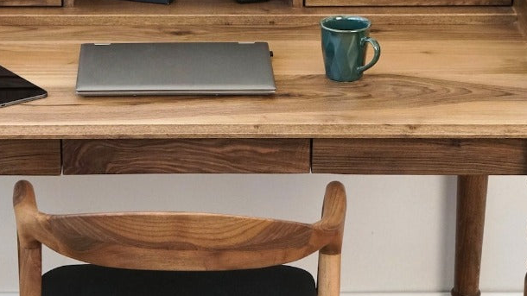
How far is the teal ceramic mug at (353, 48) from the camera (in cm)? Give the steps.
Edges: (350, 16), (350, 82)
Actual span ≈ 10.6 cm
Span in pixels = 82 - 16 = 66 px
Focal length ≈ 1270 px
Depth = focal length · actual span / span in pixels = 1270 · 10.6 / 66 = 204.0 cm
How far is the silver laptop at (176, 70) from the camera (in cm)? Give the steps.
Edges: (77, 70), (272, 67)
Actual span ≈ 32.0 cm
Span in pixels = √((272 - 77)² + (70 - 67)²) = 195 px
Depth = focal length · actual span / span in pixels = 1270 · 32.0 / 195 = 208.4 cm
